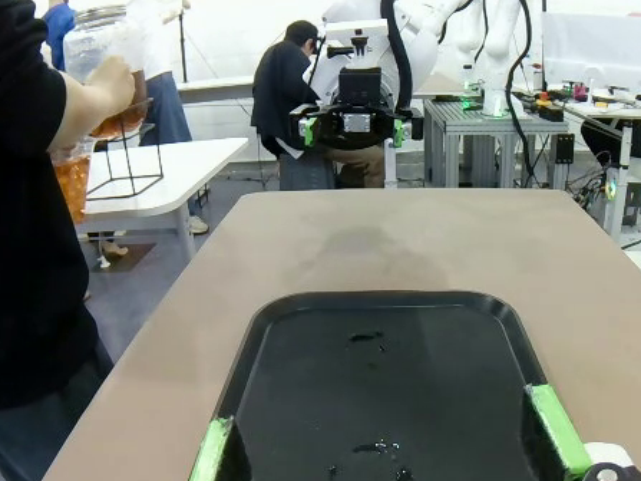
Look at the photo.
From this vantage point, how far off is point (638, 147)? 2.44 metres.
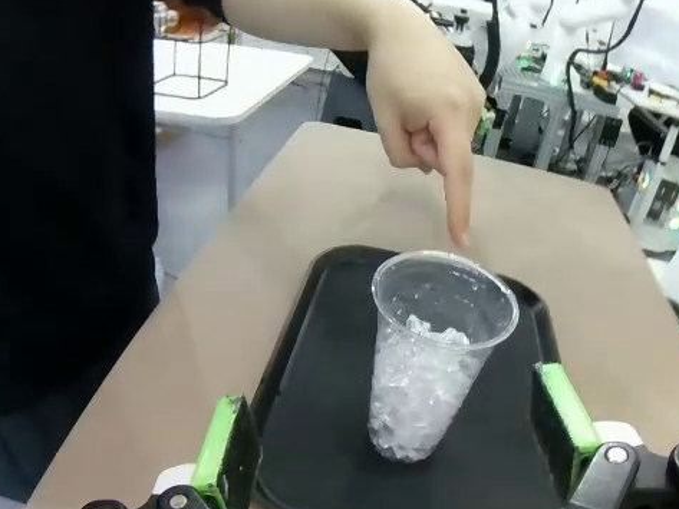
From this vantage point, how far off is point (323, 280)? 0.55 metres.
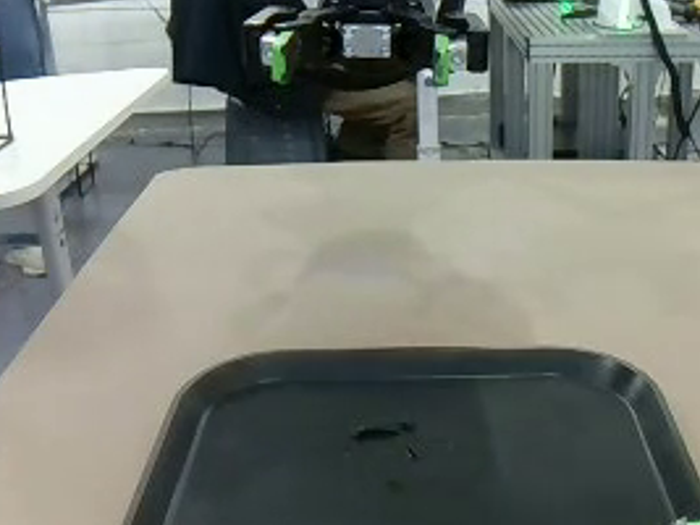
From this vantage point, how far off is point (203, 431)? 0.50 metres.
